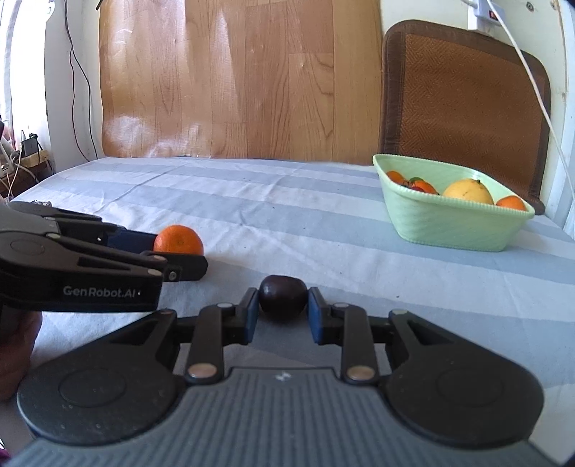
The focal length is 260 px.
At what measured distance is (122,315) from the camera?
15.5 centimetres

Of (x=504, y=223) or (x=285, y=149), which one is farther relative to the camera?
(x=285, y=149)

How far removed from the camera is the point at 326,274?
197mm

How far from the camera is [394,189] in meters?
0.211

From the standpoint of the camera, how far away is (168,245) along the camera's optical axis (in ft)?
0.593

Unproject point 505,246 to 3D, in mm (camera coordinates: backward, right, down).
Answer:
(-220, 249, 17)

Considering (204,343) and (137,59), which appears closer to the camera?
(204,343)

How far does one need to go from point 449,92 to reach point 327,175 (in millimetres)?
285

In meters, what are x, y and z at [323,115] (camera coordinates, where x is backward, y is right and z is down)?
(-0.483, 0.082, -0.225)

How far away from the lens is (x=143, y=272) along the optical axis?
110 mm

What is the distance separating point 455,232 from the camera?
0.209 metres

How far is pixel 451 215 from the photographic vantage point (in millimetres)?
197

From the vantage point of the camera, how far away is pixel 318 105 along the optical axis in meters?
0.477

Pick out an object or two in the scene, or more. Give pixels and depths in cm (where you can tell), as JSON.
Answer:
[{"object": "large yellow citrus", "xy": [467, 192], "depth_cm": 20.9}, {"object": "wood-grain panel", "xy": [234, 78], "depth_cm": 49.5}, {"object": "pale green ribbed plastic basket", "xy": [449, 225], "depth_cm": 20.4}, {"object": "brown woven mat", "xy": [467, 97], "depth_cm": 35.6}, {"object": "white cable", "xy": [529, 73]}]

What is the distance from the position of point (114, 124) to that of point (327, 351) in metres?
0.816

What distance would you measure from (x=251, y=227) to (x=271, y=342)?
0.137 metres

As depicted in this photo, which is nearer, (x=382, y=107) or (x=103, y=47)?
(x=382, y=107)

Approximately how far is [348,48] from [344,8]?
89mm
